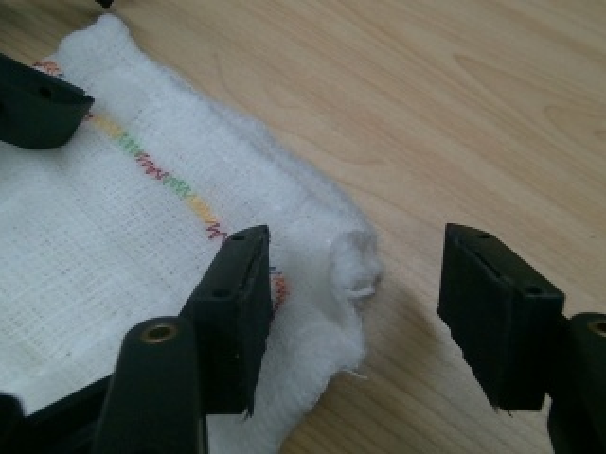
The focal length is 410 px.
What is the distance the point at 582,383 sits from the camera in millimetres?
54

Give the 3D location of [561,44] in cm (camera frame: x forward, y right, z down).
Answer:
(16.3, 10.6, -7.5)

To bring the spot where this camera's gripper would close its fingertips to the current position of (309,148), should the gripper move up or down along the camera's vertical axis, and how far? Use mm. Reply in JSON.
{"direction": "up", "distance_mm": 33}

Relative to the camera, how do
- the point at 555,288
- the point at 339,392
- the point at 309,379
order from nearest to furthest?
the point at 555,288 < the point at 309,379 < the point at 339,392

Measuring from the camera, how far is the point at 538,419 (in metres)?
0.099

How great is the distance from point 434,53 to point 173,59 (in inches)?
3.95

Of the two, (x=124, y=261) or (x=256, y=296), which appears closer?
(x=256, y=296)

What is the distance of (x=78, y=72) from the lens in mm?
121

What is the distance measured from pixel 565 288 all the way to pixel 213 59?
0.143m

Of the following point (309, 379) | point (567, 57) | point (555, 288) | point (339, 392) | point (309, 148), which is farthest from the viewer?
point (567, 57)

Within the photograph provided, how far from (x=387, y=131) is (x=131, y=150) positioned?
0.082m

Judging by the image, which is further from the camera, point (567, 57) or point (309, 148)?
point (567, 57)

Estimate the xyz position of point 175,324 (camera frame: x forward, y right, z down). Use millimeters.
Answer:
(65, -20, 15)

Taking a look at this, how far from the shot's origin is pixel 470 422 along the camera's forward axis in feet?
0.336

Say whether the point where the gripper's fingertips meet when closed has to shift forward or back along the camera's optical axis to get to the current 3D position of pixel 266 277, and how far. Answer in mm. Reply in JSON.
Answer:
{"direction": "back", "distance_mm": 30}

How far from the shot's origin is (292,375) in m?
0.085

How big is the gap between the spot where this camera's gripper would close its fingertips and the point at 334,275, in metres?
0.023

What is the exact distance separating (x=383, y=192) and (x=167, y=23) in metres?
0.110

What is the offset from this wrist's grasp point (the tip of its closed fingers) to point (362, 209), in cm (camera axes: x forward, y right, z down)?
(1.7, 0.5, -1.2)

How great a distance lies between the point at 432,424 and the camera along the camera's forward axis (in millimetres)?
102

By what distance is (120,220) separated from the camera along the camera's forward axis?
0.330ft

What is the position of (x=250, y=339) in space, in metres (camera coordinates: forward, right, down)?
(0.071, -0.009, 0.019)

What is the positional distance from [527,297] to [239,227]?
6.4 centimetres

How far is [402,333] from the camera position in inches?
4.41

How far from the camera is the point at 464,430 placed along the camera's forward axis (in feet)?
0.333

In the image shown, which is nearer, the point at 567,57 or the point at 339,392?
the point at 339,392

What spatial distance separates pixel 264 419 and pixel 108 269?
0.049 metres
